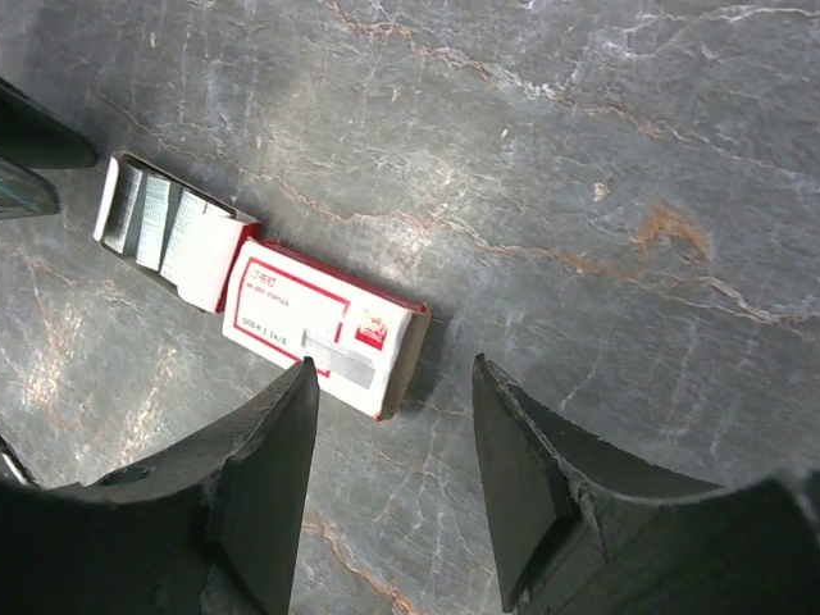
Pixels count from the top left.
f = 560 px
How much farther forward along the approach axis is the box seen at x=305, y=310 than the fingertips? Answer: 3.1 cm
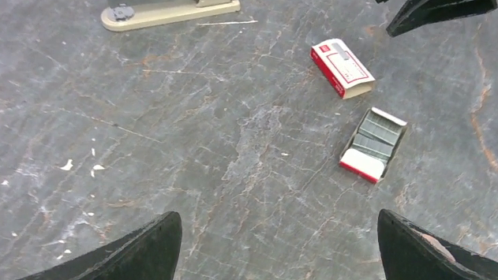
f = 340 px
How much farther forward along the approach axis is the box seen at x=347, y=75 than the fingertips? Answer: 21.3 cm
